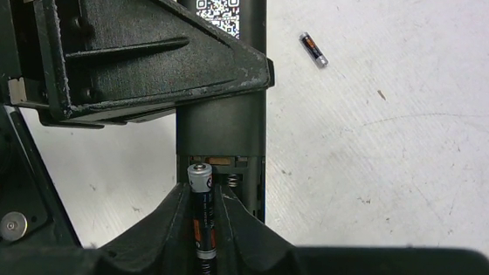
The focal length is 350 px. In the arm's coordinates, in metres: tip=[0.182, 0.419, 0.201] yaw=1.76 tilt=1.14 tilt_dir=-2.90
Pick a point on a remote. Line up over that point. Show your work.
Remote: pixel (222, 128)
Going straight down, the gripper lands at: (201, 192)
Offset right in the picture ~ 0.010 m
Offset up in the picture ~ 0.025 m
Picture right, in the arm's axes = (cos(yaw), sin(yaw)) = (cos(1.76), sin(1.76)) = (-0.188, 0.982)
Picture up, in the arm's axes = (-sin(yaw), cos(yaw)) = (-0.982, -0.188)
Move = offset right * picture right + offset up * picture up = 0.010 * (-0.188, 0.982) + 0.025 * (-0.982, -0.188) = (-0.026, 0.005) m
Target = tip + move = (0.182, 0.419) + (-0.026, 0.005) = (0.156, 0.424) m
Distance to move = sqrt((-0.026)**2 + 0.005**2) = 0.026 m
Lined up to begin with (within 0.02 m)? 0.026 >= 0.02, so no
